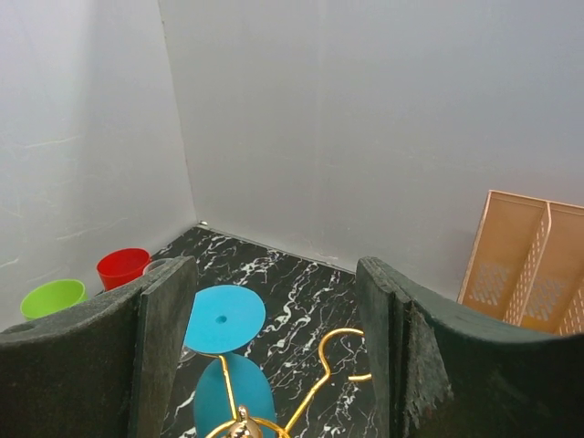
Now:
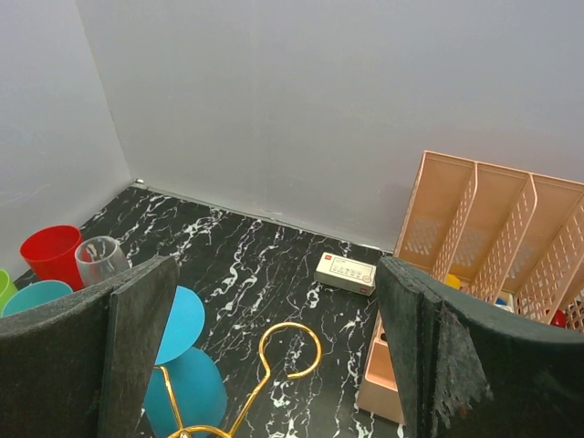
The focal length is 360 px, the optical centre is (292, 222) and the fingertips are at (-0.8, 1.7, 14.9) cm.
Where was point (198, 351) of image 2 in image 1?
[253, 363]
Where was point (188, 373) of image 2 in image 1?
[242, 380]
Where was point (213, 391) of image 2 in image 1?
[265, 407]
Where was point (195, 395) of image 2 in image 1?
[248, 404]
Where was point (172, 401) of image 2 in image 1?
[229, 393]
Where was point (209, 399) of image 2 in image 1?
[261, 413]
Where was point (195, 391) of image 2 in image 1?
[248, 399]
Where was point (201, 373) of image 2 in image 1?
[254, 384]
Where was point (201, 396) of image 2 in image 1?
[253, 407]
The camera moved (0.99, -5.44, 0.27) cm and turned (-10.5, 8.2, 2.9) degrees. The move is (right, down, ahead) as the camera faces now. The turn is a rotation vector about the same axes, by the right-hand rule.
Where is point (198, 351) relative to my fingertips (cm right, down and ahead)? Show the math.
Same point in image 1: (253, 363)
Lens distortion: small
Corrected for the turn = (253, 363) rotated by (10.5, -8.2, -2.9) degrees = (209, 297)
Shift in y = 297 - 351 = -54 px
Pixels from centre = 297 - 222 = 75 px
Depth = (focal length * move down - pixels from centre * move ahead) / shift = (360 * (-5.44) - 75 * 0.27) / (-54) = (-1958.4 - 20.25) / (-54) = -1978.65 / (-54) = 36.6 cm
Right of the camera: about -9.7 cm
Down from the camera: about 13.3 cm
Offset = (right, down, depth) - fingertips = (-9.7, 13.3, 36.6) - (-0.8, 1.7, 14.9) = (-8.9, 11.6, 21.7) cm
Between the fingers? no
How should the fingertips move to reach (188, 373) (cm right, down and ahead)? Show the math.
Same point in image 1: (242, 380)
Lens distortion: small
Corrected for the turn = (242, 380) rotated by (10.5, -8.2, -2.9) degrees = (199, 313)
Shift in y = 313 - 373 = -60 px
Pixels from centre = 313 - 222 = 91 px
Depth = (focal length * move down - pixels from centre * move ahead) / shift = (360 * (-5.44) - 91 * 0.27) / (-60) = (-1958.4 - 24.57) / (-60) = -1982.97 / (-60) = 33.0 cm
Right of the camera: about -9.6 cm
Down from the camera: about 14.0 cm
Offset = (right, down, depth) - fingertips = (-9.6, 14.0, 33.0) - (-0.8, 1.7, 14.9) = (-8.8, 12.3, 18.1) cm
Between the fingers? no
